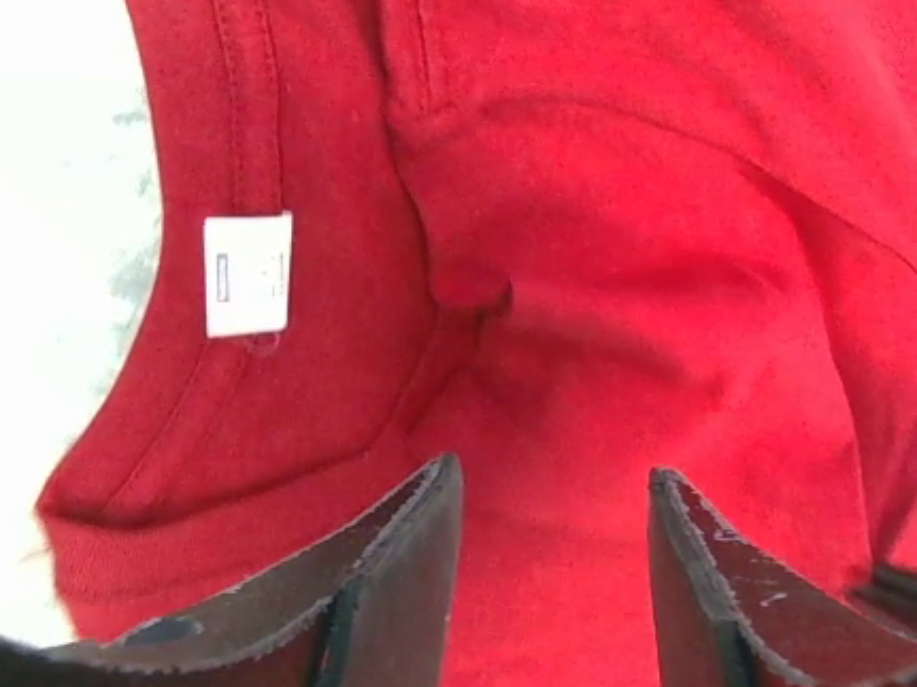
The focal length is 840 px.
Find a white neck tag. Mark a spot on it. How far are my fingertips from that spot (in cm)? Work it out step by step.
Where the fingertips would meet: pixel (553, 483), depth ≈ 14.9 cm
White neck tag: pixel (245, 275), depth ≈ 18.6 cm
Ahead = object depth − fingertip depth = 18.6 − 14.9 = 3.7 cm
Right of the fingertips ≈ -7.1 cm
Down from the fingertips ≈ -4.2 cm
Distance = √(ahead² + right² + down²) = √(3.7² + (-7.1)² + (-4.2)²) = 9.0 cm
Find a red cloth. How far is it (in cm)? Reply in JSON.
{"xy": [718, 188], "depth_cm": 24.2}
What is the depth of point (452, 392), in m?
0.230
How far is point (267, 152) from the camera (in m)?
0.183
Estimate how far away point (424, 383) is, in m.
0.224
